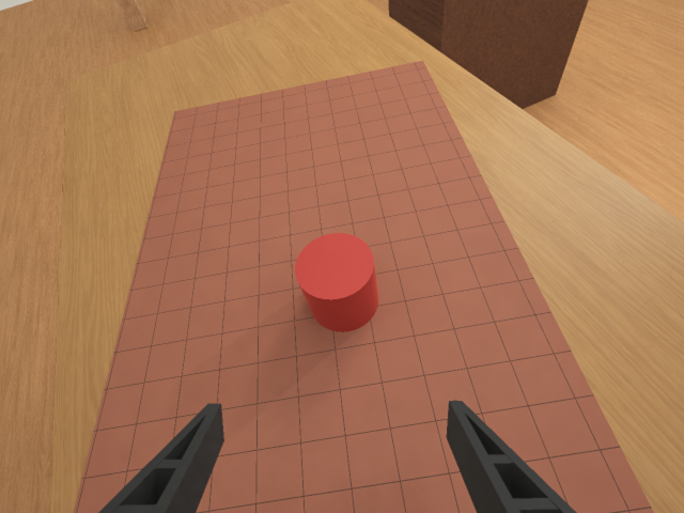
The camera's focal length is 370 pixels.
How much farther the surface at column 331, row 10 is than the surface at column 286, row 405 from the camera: 15 in.
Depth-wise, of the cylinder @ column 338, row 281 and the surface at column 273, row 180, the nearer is the cylinder @ column 338, row 281.
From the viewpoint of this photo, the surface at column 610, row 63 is 63 in away.
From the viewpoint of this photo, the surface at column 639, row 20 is 69 in away.
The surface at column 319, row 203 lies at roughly 16 in from the camera.
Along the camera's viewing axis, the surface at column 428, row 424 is 10 in out.
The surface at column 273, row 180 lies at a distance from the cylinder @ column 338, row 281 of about 8 in.
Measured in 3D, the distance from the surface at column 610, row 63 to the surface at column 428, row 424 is 78 in.
